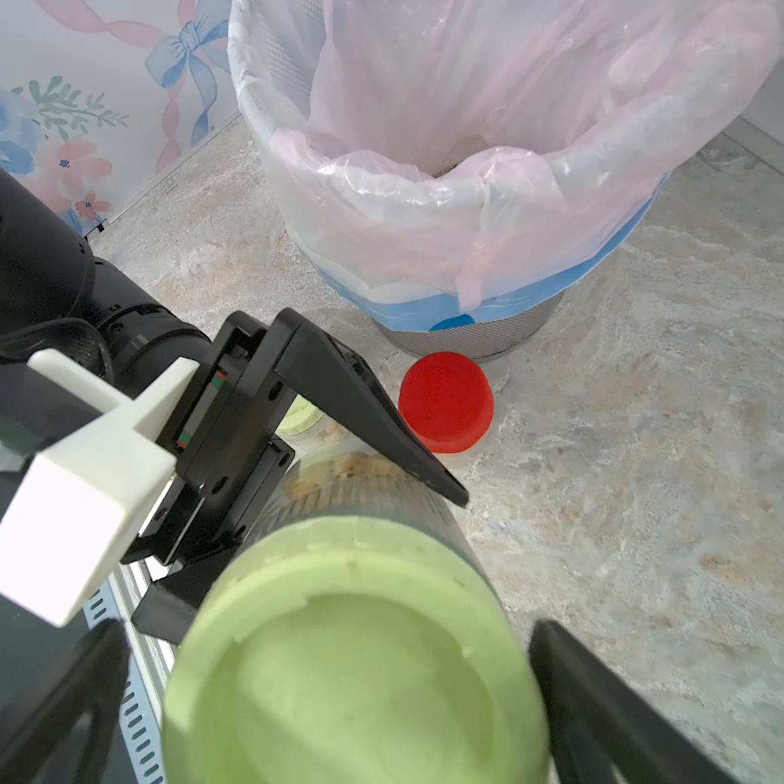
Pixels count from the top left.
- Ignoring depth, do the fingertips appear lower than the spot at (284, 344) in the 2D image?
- Yes.
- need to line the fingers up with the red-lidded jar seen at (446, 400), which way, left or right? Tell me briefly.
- Right.
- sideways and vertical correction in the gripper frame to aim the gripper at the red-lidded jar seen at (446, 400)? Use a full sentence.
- It's 0.081 m right and 0.062 m down in the gripper's frame.
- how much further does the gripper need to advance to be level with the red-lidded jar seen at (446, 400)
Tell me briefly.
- 0.227 m in the pointing direction.
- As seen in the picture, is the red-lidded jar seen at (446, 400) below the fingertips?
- No.
